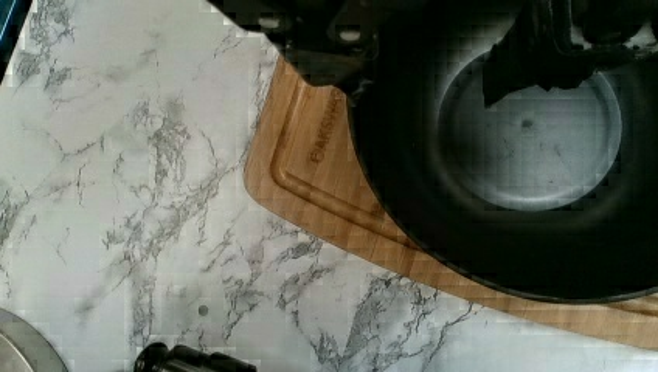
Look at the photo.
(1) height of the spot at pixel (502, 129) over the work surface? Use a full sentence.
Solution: Measured up from the work surface, the spot at pixel (502, 129) is at 1.6 cm.
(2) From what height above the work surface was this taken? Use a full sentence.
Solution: The camera is 27.8 cm above the work surface.
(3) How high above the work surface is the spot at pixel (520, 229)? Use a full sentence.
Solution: Measured up from the work surface, the spot at pixel (520, 229) is at 2.5 cm.
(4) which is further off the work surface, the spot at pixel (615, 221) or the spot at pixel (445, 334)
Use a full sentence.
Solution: The one that's higher is the spot at pixel (615, 221).
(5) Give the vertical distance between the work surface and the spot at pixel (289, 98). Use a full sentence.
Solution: Relative to the work surface, the height of the spot at pixel (289, 98) is 1.9 cm.
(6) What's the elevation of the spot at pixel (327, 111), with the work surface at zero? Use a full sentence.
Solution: Relative to the work surface, the height of the spot at pixel (327, 111) is 1.8 cm.
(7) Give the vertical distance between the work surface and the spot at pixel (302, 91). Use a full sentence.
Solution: Relative to the work surface, the height of the spot at pixel (302, 91) is 1.9 cm.
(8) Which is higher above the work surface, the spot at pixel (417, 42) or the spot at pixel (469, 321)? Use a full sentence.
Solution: The one that's higher is the spot at pixel (417, 42).
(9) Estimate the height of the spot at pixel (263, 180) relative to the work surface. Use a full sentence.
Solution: Measured up from the work surface, the spot at pixel (263, 180) is at 1.9 cm.
